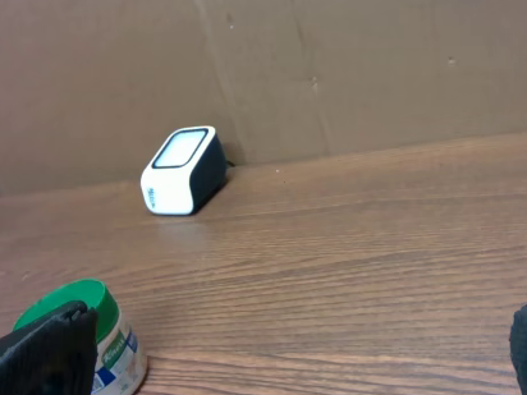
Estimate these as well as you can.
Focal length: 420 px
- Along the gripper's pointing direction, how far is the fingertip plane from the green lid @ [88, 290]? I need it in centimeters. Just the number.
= 17.5
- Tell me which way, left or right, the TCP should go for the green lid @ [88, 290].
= left
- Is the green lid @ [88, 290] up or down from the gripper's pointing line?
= down
